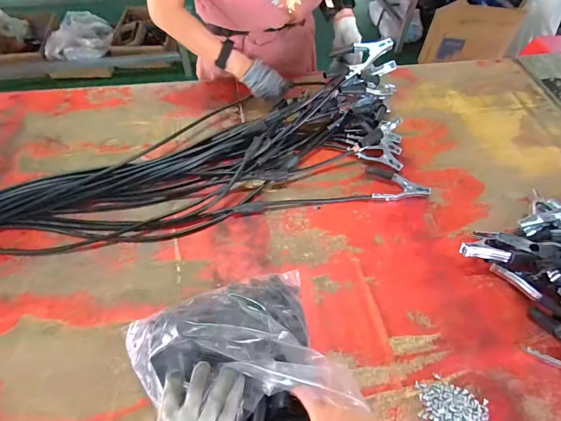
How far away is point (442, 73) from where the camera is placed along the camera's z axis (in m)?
1.081

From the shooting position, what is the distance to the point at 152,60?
2.318m

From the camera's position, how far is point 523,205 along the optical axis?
0.721m

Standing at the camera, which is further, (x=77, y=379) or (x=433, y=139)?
(x=433, y=139)

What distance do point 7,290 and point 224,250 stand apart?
0.390 m

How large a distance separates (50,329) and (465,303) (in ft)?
2.398

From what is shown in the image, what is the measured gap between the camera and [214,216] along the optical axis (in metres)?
0.708

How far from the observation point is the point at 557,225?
0.634 m

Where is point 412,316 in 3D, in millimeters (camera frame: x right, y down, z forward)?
(237, 190, 588)

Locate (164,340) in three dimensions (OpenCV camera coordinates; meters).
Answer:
(-0.165, 0.186, 0.479)

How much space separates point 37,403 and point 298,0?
37.76 inches

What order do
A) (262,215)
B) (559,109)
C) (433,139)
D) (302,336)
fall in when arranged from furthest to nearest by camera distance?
1. (559,109)
2. (433,139)
3. (262,215)
4. (302,336)

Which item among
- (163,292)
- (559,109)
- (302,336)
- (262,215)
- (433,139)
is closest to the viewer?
(302,336)

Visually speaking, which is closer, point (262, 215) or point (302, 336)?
point (302, 336)

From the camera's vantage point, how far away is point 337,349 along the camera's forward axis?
0.560 meters

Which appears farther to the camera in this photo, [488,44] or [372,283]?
[488,44]

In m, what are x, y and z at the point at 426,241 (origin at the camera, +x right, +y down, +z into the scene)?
(0.307, 0.065, 0.684)

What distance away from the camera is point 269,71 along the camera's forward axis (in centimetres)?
83.7

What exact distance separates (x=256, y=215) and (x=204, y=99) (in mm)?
420

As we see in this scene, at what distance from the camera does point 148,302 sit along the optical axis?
1.982 feet

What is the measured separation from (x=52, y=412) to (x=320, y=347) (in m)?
0.424

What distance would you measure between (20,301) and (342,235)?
0.606 metres

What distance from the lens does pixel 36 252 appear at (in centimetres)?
66.0
